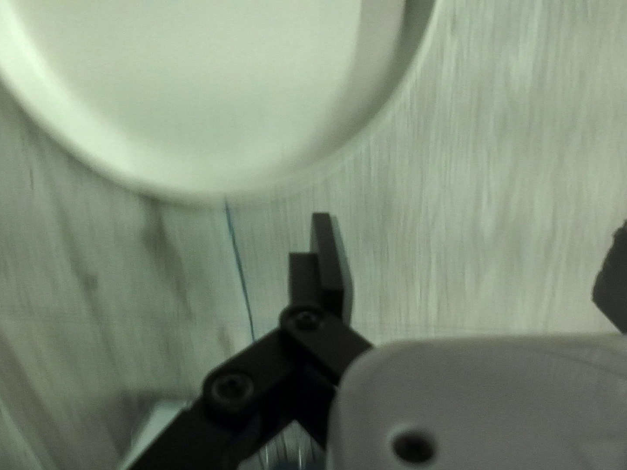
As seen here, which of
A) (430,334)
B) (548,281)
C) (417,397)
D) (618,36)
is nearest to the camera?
(417,397)

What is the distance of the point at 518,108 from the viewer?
0.233 meters

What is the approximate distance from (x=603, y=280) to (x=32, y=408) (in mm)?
512

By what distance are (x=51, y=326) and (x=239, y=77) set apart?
0.282m

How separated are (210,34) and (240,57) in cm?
1.9

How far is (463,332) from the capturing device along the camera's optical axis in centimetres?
31.0

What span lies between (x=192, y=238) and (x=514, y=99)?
20.4 cm

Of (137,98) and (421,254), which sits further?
(421,254)

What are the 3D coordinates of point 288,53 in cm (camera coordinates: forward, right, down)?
(23.3, -1.3, -9.0)

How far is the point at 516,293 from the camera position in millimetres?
289

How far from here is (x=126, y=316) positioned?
0.361 m

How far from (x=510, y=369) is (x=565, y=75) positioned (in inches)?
7.51

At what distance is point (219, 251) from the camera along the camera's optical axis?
31.0 cm

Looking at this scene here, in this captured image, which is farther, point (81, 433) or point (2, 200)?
point (81, 433)

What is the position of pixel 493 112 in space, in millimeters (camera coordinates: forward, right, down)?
(235, 87, -60)

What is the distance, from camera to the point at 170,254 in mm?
319

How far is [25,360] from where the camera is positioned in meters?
0.418

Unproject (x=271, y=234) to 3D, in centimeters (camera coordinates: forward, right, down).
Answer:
(29.5, -2.7, 0.0)

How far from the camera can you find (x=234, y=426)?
9.1 cm

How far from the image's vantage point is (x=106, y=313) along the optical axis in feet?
1.194

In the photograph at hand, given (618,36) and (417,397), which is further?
(618,36)

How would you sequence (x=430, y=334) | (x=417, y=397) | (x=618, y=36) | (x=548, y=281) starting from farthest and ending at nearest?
(x=430, y=334) > (x=548, y=281) > (x=618, y=36) > (x=417, y=397)

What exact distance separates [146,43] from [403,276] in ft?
0.652
